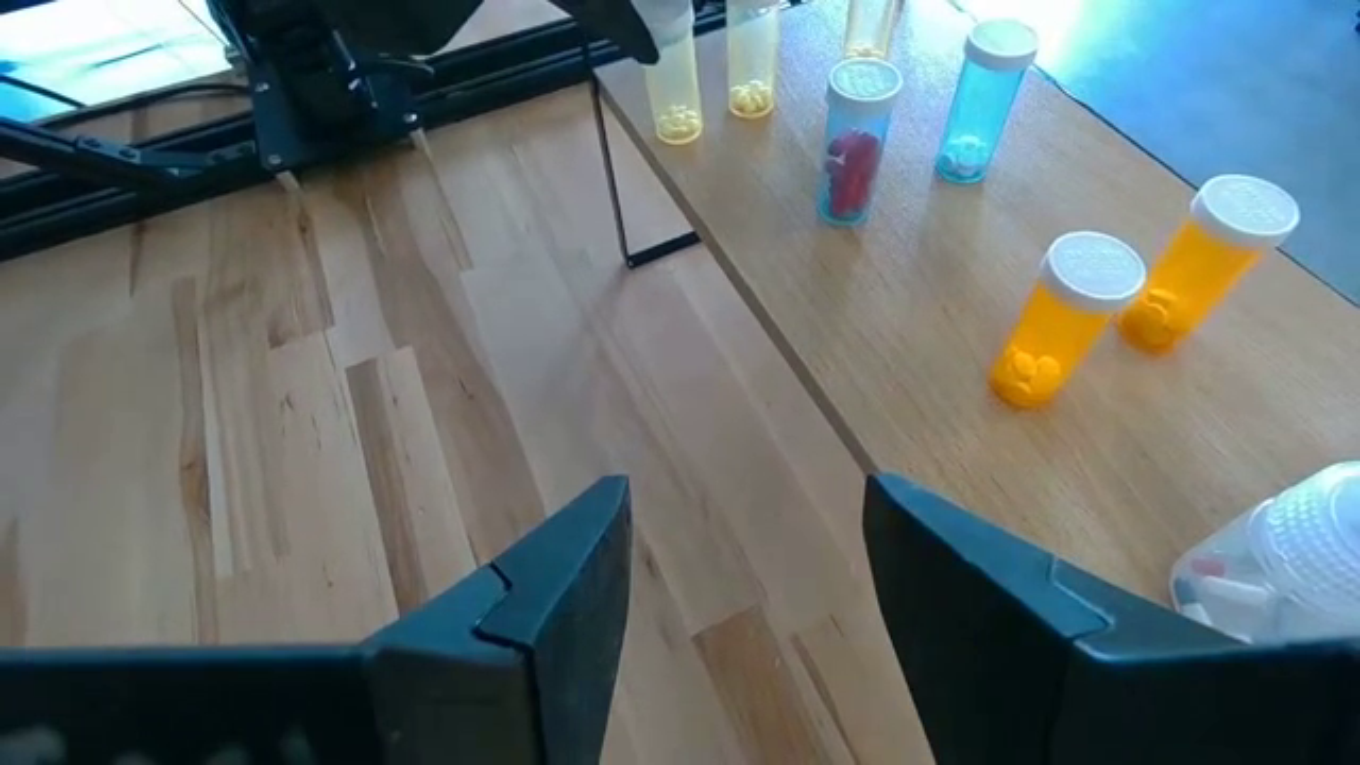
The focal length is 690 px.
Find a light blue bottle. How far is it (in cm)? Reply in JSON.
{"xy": [1004, 41], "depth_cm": 25.4}
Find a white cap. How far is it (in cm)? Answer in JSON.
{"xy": [1244, 209], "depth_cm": 20.2}
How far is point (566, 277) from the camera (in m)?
0.47
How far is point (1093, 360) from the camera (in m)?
0.24
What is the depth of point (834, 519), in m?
0.37
